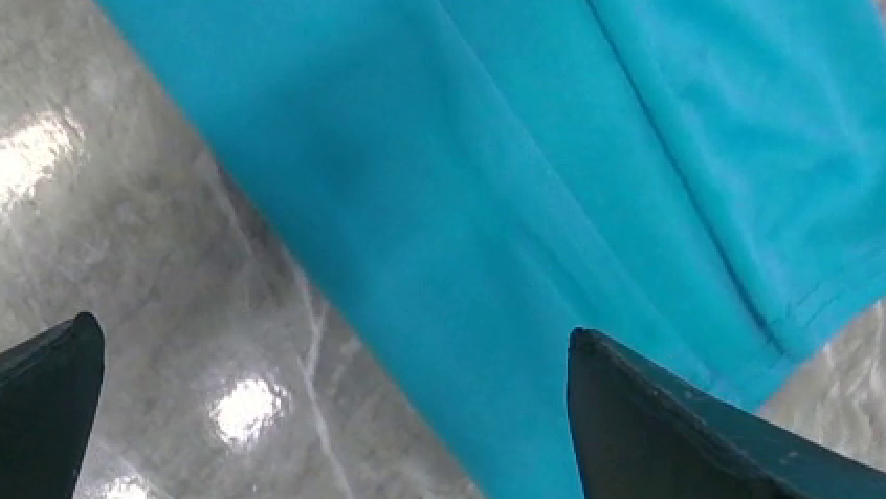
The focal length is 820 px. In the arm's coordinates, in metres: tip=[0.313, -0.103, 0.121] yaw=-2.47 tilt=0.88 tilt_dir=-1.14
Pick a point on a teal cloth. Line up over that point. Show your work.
Teal cloth: at (514, 15)
Spot straight below the gripper: (250, 291)
Gap right in the image ≈ 0.087 m
Gap up in the image ≈ 0.090 m
Image right, in the arm's axes = (cos(yaw), sin(yaw)) = (cos(-2.47), sin(-2.47)) = (-0.783, -0.622)
Image up, in the arm's axes = (-sin(yaw), cos(yaw)) = (0.622, -0.783)
Move = gap right × image right + gap up × image up = 0.087 × (-0.783, -0.622) + 0.090 × (0.622, -0.783) = (-0.012, -0.125) m
Goal = tip + move = (0.313, -0.103) + (-0.012, -0.125) = (0.301, -0.228) m
Length of the move = √((-0.012)² + (-0.125)²) = 0.126 m
Lined up before moving (within 0.02 m)? 0.126 ≥ 0.02, so no
